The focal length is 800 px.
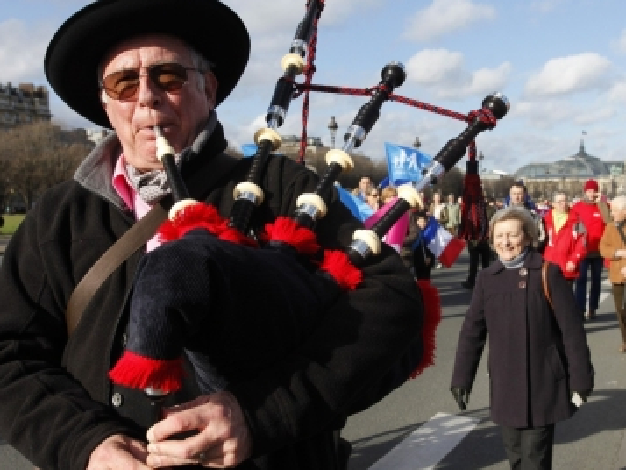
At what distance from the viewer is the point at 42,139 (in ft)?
206

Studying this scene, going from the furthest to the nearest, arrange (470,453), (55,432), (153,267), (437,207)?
(437,207)
(470,453)
(55,432)
(153,267)

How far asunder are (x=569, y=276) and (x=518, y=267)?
5537 millimetres

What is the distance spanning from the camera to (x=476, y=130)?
6.55ft

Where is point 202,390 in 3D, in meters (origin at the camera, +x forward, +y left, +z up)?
(1.60, 0.22, -0.31)

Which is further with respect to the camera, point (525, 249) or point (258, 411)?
point (525, 249)

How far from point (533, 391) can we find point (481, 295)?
738mm

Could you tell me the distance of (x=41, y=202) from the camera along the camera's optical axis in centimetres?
201

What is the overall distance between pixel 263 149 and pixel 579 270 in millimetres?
9907

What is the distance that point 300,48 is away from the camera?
216 cm

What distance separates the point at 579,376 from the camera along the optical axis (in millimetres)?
4454

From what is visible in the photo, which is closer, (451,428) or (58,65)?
(58,65)

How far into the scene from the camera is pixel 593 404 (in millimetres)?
7081

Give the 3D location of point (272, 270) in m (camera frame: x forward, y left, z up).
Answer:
(1.47, 0.07, -0.07)

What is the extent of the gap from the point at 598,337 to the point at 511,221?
20.9ft

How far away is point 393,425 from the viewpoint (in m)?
6.41

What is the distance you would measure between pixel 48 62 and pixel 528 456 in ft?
11.1

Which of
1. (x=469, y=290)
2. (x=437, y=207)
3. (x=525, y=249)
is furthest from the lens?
(x=437, y=207)

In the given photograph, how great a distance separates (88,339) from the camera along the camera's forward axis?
1.81 metres

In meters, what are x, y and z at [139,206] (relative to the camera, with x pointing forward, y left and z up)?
(1.97, 0.42, 0.07)

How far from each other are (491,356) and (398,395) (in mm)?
2812

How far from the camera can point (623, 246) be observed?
32.1ft

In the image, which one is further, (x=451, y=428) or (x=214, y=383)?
(x=451, y=428)
